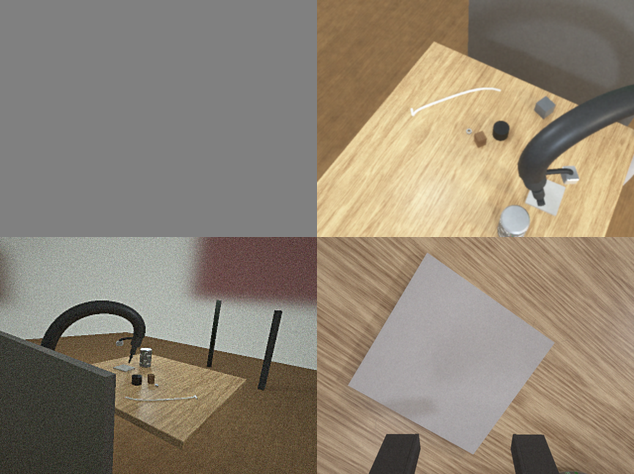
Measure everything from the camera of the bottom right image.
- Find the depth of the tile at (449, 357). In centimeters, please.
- 12.9 cm
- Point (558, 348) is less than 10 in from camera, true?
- yep
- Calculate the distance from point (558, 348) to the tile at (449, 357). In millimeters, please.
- 72 mm
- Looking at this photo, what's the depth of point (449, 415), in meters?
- 0.136 m
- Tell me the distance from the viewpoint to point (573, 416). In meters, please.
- 0.151 m
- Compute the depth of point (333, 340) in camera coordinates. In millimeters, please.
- 130 mm
